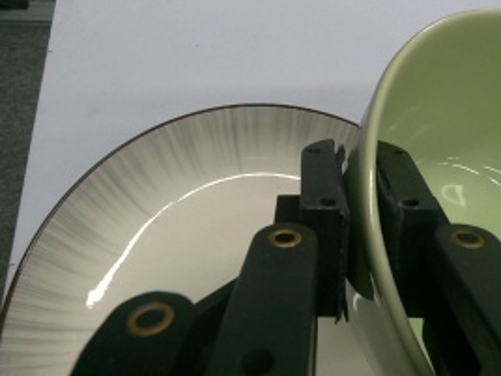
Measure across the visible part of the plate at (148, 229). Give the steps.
True size ≈ 14.9 cm
Edges: (0, 326), (328, 114)
Size in pixels = √((328 - 0)² + (326 - 114)²) = 391 px
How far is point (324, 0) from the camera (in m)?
0.315
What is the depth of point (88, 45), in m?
0.238
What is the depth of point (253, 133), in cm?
19.8
